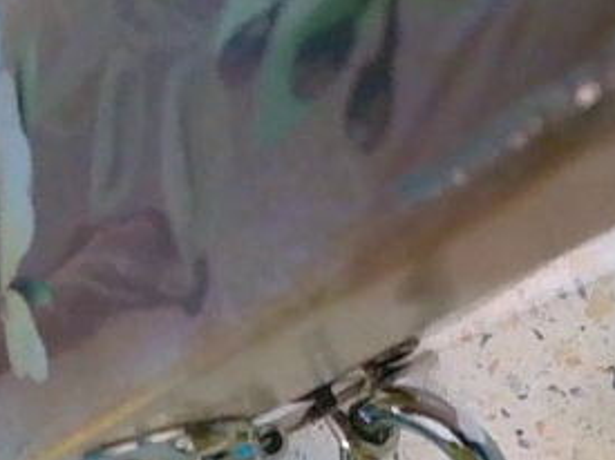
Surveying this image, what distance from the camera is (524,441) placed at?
145 mm

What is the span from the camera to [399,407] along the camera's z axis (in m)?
0.08

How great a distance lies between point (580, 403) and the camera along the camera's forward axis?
0.440ft

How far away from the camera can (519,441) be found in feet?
0.48

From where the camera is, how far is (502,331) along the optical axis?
0.15 meters

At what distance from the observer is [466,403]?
0.15 meters

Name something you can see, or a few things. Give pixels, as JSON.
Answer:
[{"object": "hasp", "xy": [200, 456]}]
